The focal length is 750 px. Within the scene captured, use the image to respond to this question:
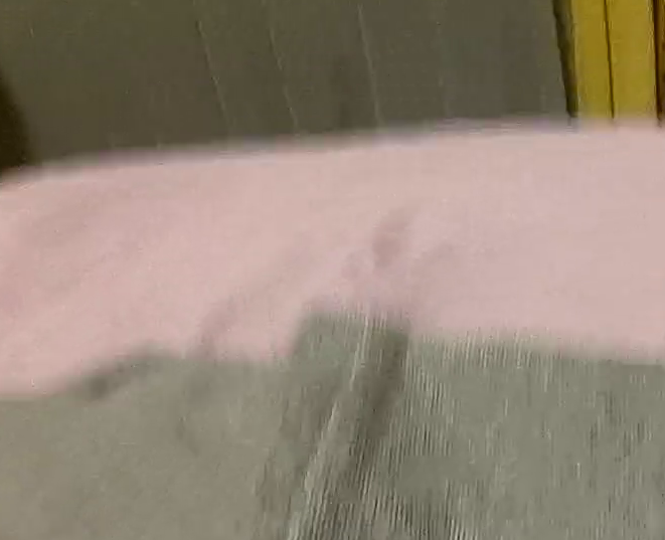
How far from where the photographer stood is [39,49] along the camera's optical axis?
4.398ft

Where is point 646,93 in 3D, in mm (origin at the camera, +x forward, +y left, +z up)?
(923, -404, 250)

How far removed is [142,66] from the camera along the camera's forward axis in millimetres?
1255

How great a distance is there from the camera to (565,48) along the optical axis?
37.79 inches

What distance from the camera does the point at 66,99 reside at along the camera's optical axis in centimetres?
137.0

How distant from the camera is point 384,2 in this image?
1.015 metres

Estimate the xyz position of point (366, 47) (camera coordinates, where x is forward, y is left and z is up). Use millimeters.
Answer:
(1060, -38, 323)

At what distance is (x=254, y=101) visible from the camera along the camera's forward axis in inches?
46.89

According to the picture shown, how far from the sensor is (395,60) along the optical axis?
1051 mm

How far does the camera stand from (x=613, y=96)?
3.095 feet

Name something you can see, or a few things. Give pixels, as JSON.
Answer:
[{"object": "pink cover", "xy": [603, 236]}]
